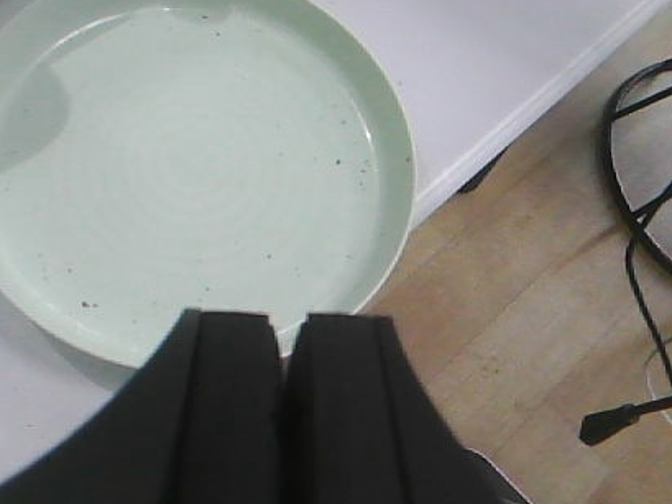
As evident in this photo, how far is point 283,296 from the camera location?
0.321 meters

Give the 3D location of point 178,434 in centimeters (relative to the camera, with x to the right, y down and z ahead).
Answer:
(-1.6, 1.9, 8.4)

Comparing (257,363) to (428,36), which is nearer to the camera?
(257,363)

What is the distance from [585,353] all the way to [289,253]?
0.998m

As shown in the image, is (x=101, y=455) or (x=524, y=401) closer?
(x=101, y=455)

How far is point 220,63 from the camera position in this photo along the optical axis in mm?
354

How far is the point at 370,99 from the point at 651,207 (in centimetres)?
106.2

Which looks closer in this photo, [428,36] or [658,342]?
[428,36]

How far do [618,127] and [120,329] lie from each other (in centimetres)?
125.7

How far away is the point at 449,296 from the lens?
121.8cm

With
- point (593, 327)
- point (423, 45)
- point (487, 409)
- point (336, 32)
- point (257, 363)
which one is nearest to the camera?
point (257, 363)

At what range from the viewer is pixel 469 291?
122.8cm

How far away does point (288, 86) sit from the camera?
35.8 centimetres

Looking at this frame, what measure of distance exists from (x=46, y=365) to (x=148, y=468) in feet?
0.769

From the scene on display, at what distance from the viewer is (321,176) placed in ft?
1.130

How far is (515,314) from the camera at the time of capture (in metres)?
1.232

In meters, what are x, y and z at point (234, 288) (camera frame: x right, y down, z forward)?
(-0.040, 0.014, 0.317)

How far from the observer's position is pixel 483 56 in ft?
1.310

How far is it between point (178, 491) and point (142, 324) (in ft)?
0.761

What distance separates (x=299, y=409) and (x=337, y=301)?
223mm

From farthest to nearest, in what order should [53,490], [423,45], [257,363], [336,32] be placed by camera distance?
[423,45] → [336,32] → [257,363] → [53,490]

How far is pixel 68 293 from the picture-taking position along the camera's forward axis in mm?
300

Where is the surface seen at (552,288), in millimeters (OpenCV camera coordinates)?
(329, 53, 1262)
